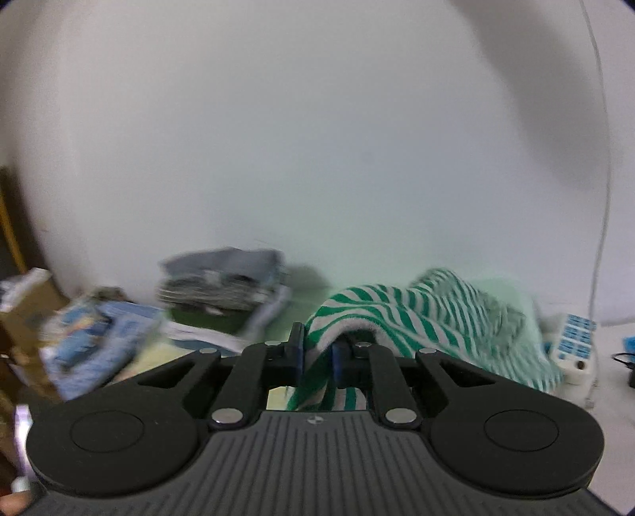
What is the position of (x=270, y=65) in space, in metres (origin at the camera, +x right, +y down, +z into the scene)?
(-0.084, -0.360, 0.465)

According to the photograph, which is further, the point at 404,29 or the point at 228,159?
the point at 228,159

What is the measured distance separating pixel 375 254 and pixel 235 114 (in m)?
0.397

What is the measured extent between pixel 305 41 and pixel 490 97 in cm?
32.6

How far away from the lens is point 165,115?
590 millimetres

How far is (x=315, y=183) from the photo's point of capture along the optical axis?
55.0 centimetres

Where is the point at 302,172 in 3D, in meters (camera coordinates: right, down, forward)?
(-0.024, -0.165, 0.549)

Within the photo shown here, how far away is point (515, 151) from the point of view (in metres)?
0.383

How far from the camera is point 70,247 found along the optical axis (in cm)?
111.2

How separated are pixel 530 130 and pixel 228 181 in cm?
59.9

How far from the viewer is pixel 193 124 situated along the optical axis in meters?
0.578

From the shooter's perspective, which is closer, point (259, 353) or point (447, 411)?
point (447, 411)

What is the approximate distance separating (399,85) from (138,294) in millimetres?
1064

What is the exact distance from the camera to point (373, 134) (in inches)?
18.43

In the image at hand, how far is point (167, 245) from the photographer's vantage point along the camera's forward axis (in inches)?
30.91

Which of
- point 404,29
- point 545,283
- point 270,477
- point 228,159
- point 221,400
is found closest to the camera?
point 270,477

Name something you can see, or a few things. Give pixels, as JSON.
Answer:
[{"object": "white power strip", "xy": [572, 345]}]

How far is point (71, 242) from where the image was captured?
109.1cm
